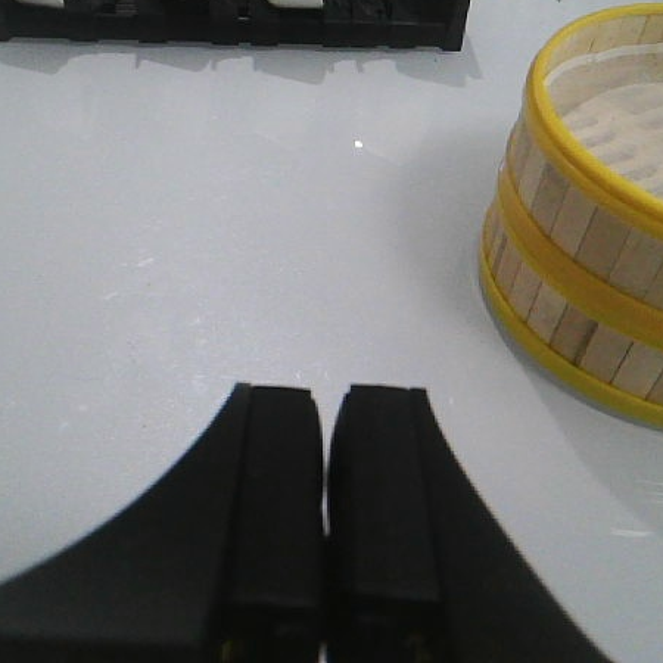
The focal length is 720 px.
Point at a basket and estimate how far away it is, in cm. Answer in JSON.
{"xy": [640, 251], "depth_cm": 31.7}
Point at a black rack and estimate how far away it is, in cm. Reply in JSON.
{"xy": [374, 8], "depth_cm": 63.3}
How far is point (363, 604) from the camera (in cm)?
7.2
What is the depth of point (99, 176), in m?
0.49
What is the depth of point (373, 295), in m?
0.43
